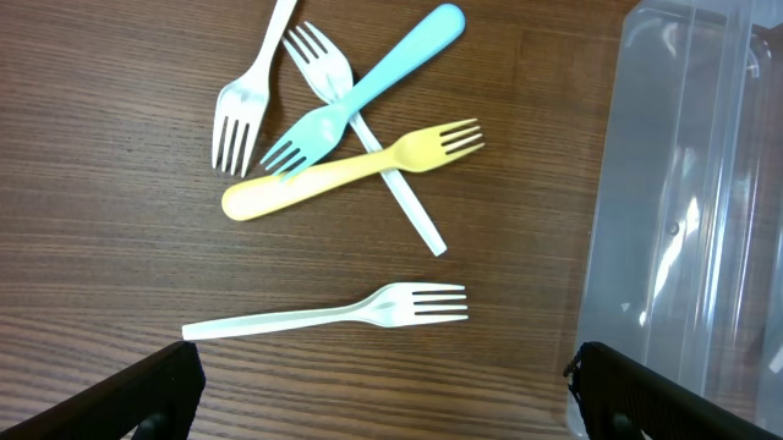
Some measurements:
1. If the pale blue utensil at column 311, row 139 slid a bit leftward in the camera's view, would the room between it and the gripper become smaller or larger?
larger
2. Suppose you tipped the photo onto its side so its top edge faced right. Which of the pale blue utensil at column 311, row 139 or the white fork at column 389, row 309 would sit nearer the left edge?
the white fork
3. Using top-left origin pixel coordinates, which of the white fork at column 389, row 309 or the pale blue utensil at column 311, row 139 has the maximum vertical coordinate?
the white fork
